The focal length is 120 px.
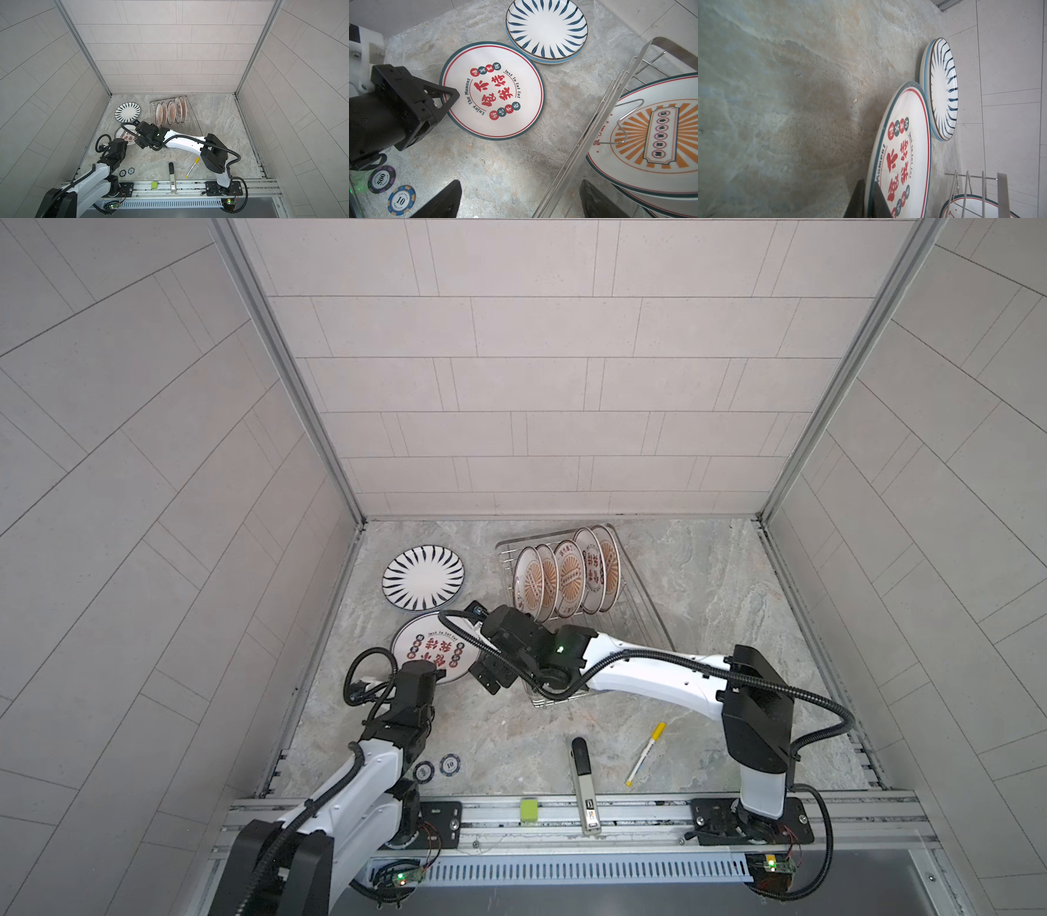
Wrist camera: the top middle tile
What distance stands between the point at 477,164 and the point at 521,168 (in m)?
0.082

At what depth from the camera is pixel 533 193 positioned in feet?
0.723

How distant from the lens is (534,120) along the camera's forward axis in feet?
0.796

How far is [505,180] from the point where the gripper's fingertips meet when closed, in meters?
0.142

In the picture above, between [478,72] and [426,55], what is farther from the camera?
[426,55]

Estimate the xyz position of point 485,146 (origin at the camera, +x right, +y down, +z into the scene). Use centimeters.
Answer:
(-6.1, 5.3, 23.7)

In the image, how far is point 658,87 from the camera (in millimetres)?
193

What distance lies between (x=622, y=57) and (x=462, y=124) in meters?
0.420

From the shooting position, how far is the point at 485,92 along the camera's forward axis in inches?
10.12

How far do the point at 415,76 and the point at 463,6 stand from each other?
0.221 meters

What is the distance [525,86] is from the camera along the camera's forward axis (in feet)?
0.882

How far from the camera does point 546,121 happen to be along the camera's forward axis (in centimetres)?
25.9

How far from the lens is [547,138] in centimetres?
24.9

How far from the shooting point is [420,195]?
0.680 ft

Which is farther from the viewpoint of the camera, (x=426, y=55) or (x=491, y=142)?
(x=426, y=55)

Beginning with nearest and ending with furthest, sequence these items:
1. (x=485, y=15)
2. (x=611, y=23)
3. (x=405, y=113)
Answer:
(x=405, y=113)
(x=485, y=15)
(x=611, y=23)

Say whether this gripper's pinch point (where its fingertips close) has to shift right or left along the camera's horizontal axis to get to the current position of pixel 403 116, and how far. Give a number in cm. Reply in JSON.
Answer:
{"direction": "left", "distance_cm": 12.0}

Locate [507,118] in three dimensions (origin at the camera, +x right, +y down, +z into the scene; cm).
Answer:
(-1.9, 0.3, 24.7)

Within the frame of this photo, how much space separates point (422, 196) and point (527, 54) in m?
0.325

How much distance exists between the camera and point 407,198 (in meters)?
0.204

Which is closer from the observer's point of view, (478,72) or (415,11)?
(478,72)

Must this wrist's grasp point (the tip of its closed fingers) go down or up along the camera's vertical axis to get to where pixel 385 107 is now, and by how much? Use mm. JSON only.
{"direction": "up", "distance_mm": 61}

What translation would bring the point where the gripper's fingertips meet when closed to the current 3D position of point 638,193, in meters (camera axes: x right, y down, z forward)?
(0.126, 0.022, 0.031)

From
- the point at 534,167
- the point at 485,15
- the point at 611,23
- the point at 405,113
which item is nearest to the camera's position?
the point at 405,113

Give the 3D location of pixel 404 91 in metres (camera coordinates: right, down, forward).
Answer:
(-0.115, -0.025, 0.125)

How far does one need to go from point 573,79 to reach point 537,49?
0.107 m

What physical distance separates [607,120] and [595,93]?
0.081 m
